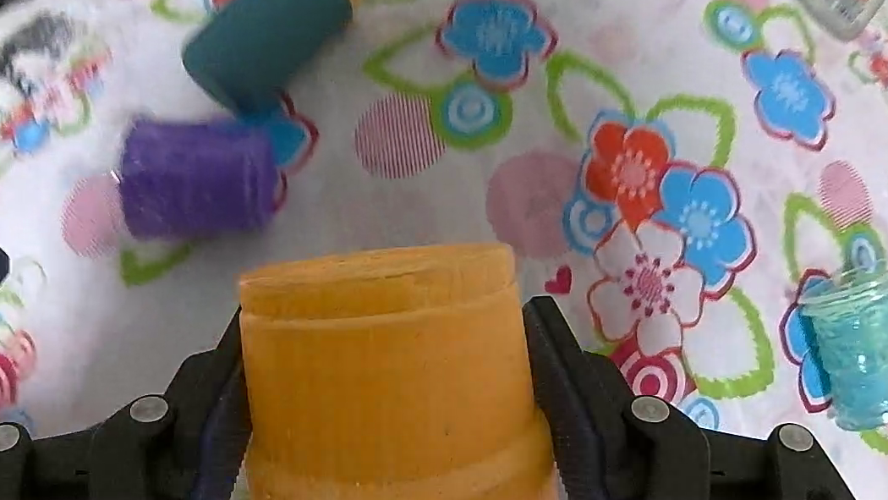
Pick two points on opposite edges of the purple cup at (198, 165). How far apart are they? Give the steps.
Actual span: about 5.7 cm
Edge pixels: (198, 123), (198, 237)
Span in pixels = 237 - 123 = 114 px
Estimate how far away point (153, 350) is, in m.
0.254
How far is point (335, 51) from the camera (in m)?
0.336
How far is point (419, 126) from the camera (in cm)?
30.4
